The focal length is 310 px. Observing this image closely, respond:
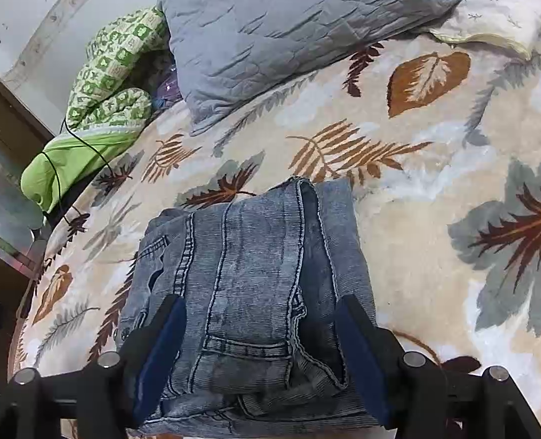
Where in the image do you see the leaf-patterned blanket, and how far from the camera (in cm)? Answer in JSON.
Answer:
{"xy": [476, 145], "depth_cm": 22.4}

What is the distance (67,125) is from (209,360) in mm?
713

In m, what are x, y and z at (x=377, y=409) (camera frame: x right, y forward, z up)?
(0.028, 0.066, -0.050)

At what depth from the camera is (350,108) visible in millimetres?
376

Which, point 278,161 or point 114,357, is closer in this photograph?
point 114,357

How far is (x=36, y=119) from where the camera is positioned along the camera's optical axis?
38.57 inches

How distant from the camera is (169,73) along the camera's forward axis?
0.732 m

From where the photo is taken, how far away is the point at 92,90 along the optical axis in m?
0.608

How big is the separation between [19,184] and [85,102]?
0.635m

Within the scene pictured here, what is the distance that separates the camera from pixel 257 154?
416 millimetres

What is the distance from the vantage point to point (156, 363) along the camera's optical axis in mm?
79

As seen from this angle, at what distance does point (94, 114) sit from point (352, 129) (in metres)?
0.625

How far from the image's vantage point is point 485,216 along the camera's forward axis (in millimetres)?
195

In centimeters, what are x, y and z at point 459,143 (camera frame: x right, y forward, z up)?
(18.7, 25.5, 7.5)

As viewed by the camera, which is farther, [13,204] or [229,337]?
[13,204]

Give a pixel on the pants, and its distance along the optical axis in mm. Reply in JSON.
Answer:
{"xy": [252, 295], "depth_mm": 227}

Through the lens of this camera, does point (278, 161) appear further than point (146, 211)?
No

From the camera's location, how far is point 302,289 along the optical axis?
0.727ft

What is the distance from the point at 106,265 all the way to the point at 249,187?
0.257 m
